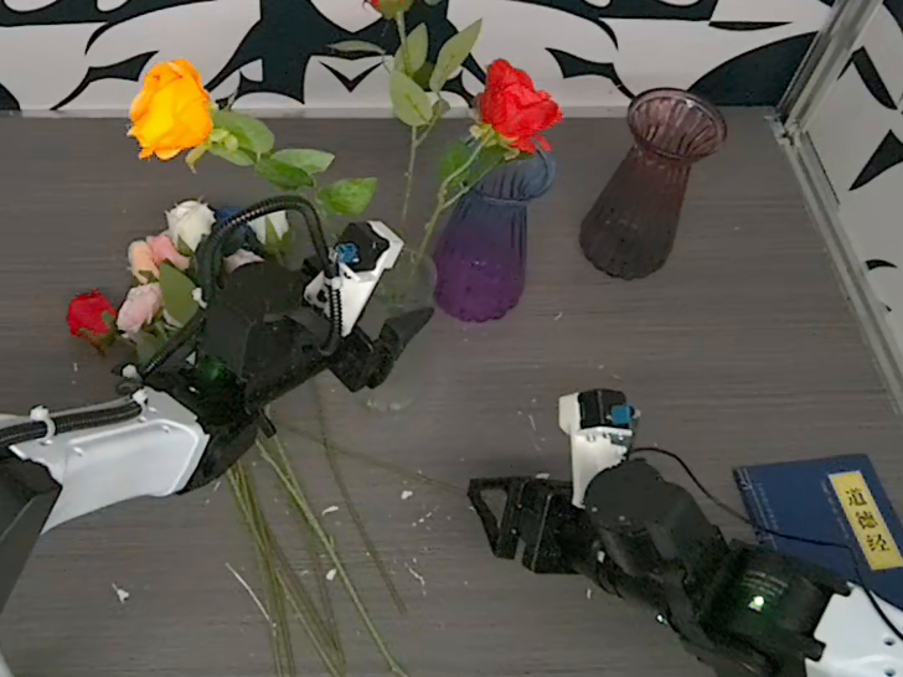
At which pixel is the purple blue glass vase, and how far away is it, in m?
(478, 256), 1.072 m
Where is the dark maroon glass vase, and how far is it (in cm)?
(631, 223), 101.7 cm
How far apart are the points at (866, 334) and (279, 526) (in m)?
0.717
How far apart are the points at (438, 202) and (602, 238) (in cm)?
32.3
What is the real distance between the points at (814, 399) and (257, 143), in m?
0.685
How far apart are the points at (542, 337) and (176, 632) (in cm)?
48.7
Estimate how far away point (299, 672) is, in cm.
80.7
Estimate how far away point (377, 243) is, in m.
0.745
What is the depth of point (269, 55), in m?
1.223
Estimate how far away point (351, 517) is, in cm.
90.1
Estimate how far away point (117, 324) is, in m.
0.992
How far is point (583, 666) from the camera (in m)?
0.814
